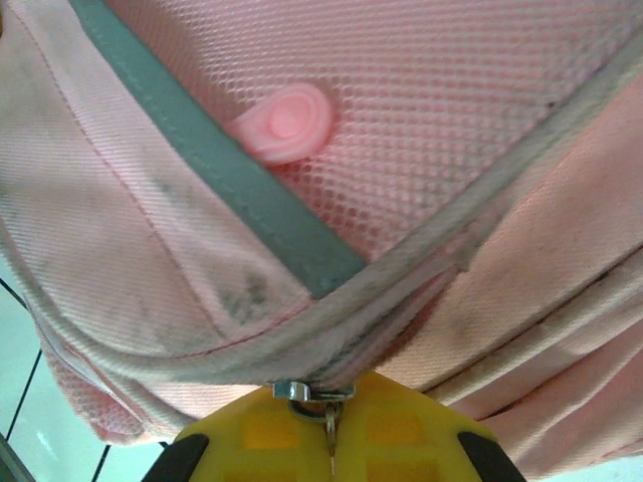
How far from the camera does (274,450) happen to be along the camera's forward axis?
0.062 metres

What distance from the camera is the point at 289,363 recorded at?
72 millimetres

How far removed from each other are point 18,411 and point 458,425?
0.368m

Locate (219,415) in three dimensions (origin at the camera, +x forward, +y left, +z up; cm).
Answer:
(7.0, 1.8, -3.0)

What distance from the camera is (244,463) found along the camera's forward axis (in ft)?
0.193

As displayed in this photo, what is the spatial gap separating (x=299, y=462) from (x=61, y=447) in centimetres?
30.6

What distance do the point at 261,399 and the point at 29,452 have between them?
1.072 ft

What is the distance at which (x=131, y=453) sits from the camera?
248mm

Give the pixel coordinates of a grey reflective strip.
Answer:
(216, 176)

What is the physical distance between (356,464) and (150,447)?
0.233 m

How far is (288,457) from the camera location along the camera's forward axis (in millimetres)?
59

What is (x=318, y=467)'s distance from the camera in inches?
2.32

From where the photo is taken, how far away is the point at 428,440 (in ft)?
0.201

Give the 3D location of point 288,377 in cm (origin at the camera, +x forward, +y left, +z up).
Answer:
(7.3, 0.6, -2.4)

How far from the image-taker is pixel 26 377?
30.5cm
